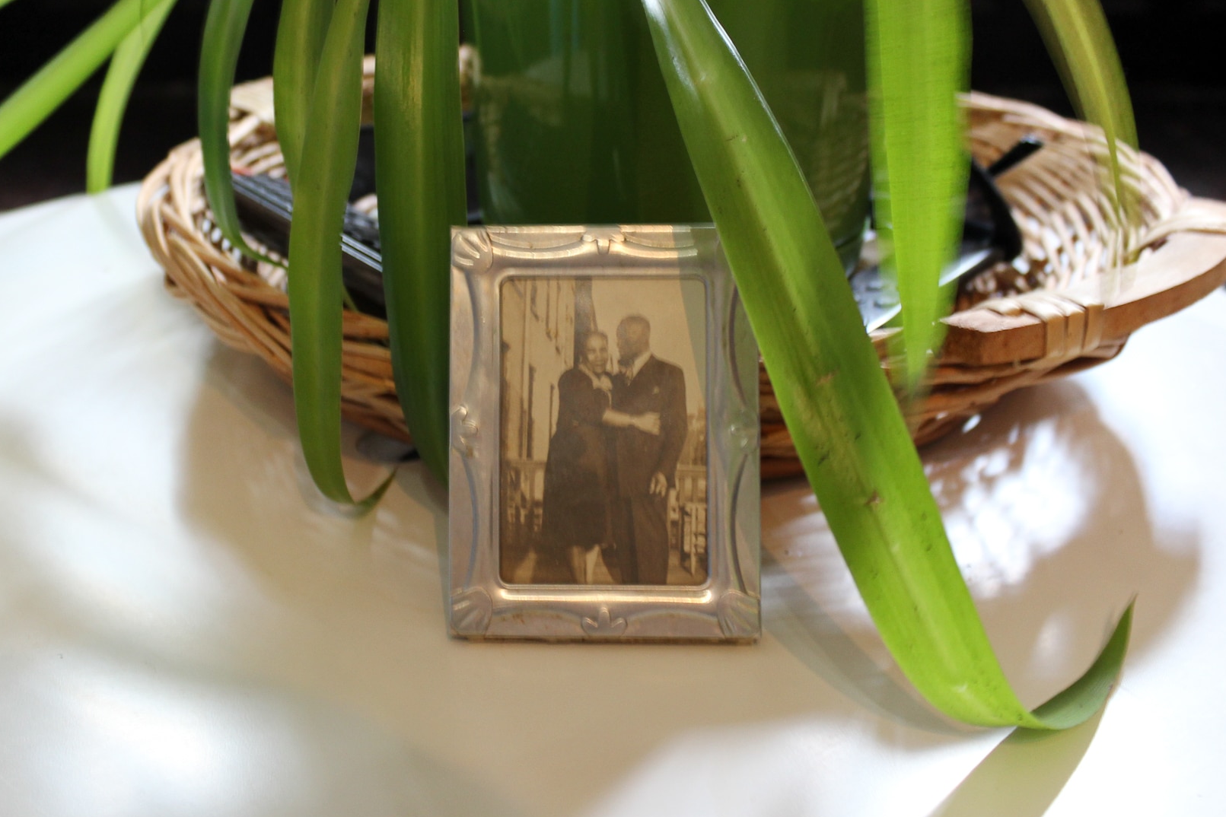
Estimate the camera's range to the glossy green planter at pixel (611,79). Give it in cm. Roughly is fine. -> 49 centimetres
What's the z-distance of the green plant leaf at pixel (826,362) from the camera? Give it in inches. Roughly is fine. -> 14 inches
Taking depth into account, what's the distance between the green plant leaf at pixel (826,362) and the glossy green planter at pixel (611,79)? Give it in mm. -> 156 millimetres
